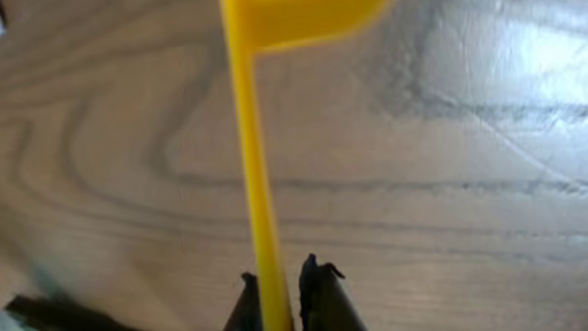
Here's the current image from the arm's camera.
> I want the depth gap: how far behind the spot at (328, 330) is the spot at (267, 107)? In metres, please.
0.106 metres.
